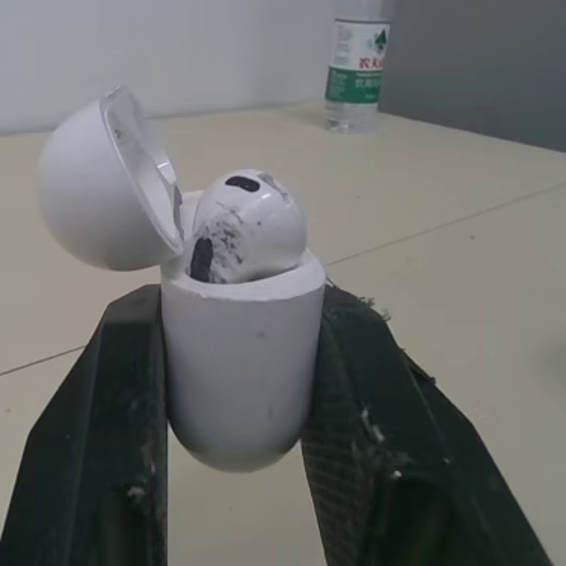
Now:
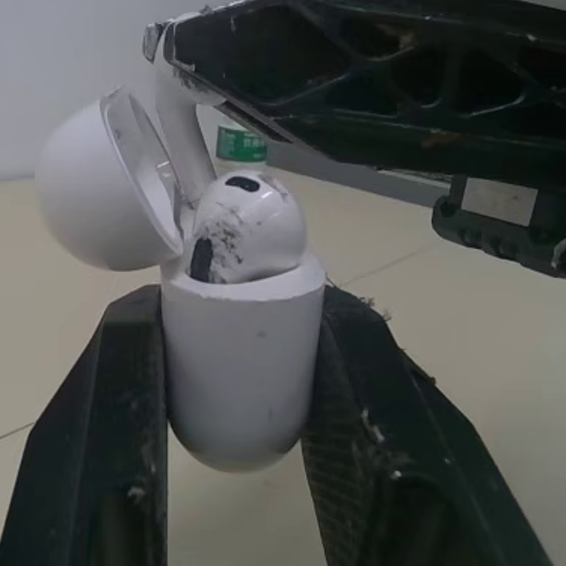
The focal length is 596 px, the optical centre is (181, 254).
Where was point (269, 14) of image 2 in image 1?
moved
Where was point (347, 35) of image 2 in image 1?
moved
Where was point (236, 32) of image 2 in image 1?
moved
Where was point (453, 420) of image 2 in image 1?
on the gripper
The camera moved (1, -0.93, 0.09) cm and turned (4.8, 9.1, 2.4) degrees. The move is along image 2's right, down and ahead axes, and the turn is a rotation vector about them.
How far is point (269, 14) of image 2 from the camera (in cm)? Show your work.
In image 1: it moved, so can't triangulate
Depth by eye ≈ 7.4 cm
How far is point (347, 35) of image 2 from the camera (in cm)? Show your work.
In image 1: it moved, so can't triangulate
Depth by eye ≈ 7.5 cm
